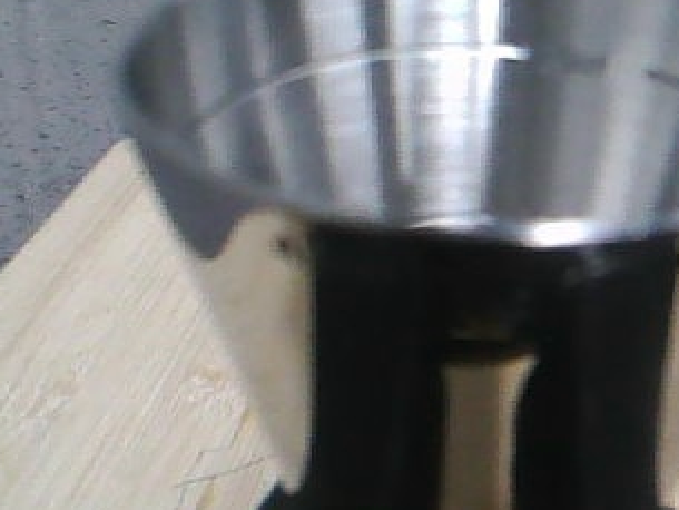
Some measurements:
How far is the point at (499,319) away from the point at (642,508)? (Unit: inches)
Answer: 1.0 inches
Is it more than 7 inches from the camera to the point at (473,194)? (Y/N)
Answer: N
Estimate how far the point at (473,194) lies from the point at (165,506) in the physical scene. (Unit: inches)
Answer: 5.0 inches
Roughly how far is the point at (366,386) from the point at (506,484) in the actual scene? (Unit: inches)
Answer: 0.4 inches
